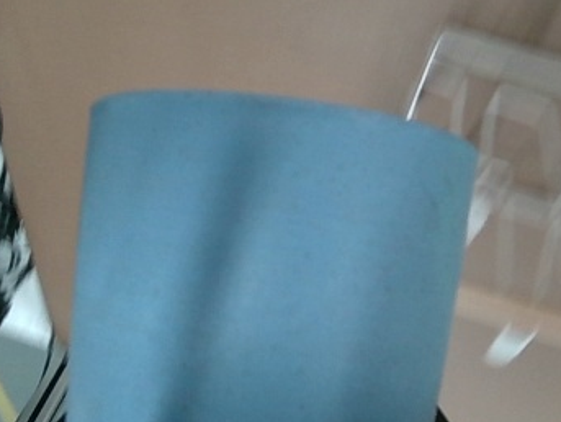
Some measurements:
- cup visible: Y
